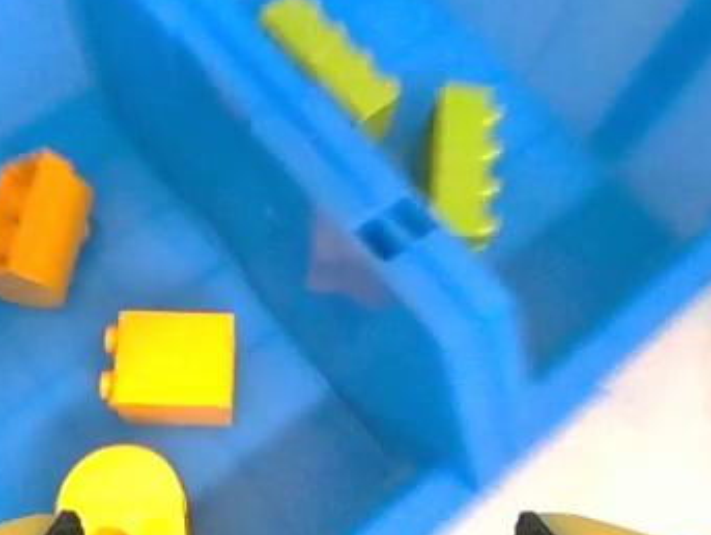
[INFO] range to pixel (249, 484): 0.284m
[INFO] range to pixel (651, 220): 0.343m
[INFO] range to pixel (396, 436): 0.272m
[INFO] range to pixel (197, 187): 0.296m
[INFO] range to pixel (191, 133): 0.262m
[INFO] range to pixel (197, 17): 0.225m
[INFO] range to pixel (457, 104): 0.317m
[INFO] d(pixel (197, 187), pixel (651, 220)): 0.185m
